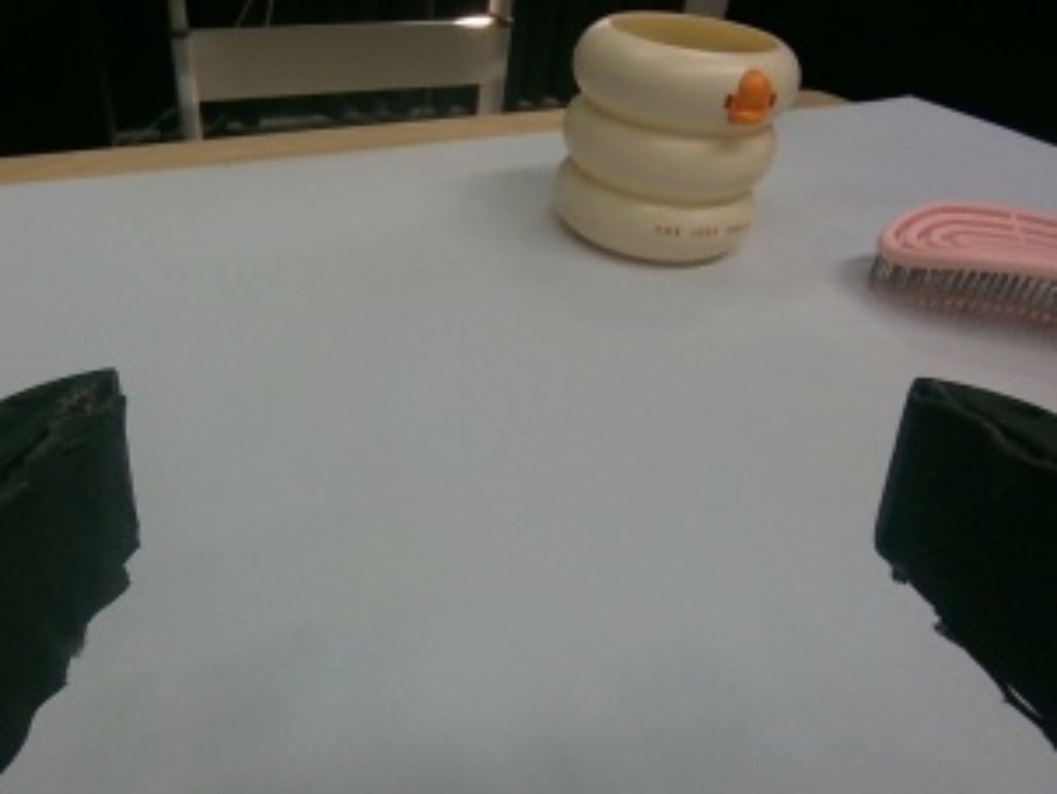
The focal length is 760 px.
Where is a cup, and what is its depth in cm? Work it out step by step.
Position in the image: (673, 138)
Endpoints: (564, 120), (771, 154)
Size in pixels = √((771 − 564)² + (154 − 120)²) = 210 px
Real size ≈ 9.7 cm
Distance = focal length × real size ÷ size in pixels = 760 × 9.7 ÷ 210 = 35.1 cm
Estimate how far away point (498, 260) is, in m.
0.370
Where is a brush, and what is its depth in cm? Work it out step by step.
Position in the image: (1023, 271)
Endpoints: (1018, 319), (1036, 215)
Size in pixels = √((1036 − 1018)² + (319 − 215)²) = 106 px
Real size ≈ 5.1 cm
Distance = focal length × real size ÷ size in pixels = 760 × 5.1 ÷ 106 = 36.6 cm
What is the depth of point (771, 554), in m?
0.229
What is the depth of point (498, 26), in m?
1.800
